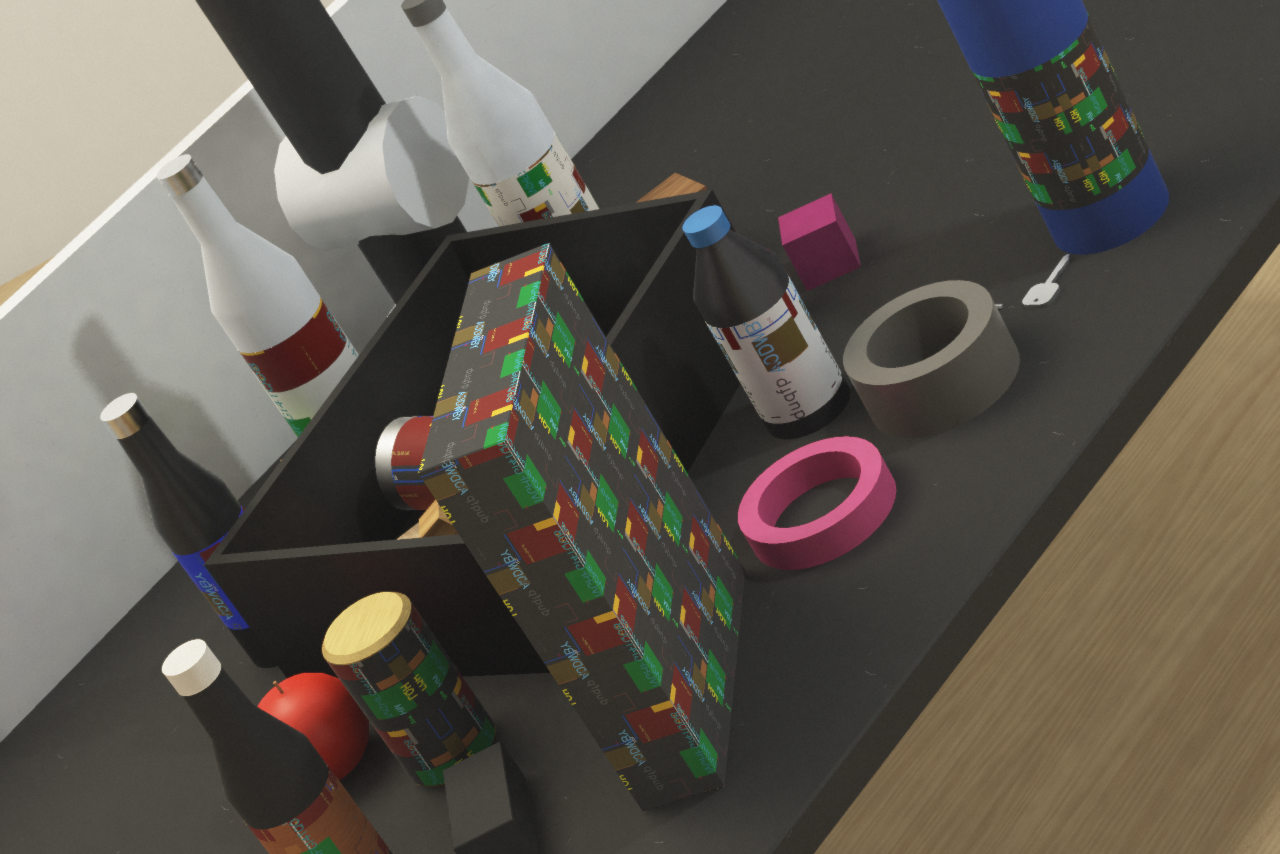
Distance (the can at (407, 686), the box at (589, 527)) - 0.7 ft
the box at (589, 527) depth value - 5.2 ft
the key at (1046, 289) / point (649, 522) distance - 1.3 ft
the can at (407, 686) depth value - 5.8 ft
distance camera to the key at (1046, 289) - 6.3 ft
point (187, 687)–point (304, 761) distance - 0.3 ft
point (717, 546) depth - 5.9 ft
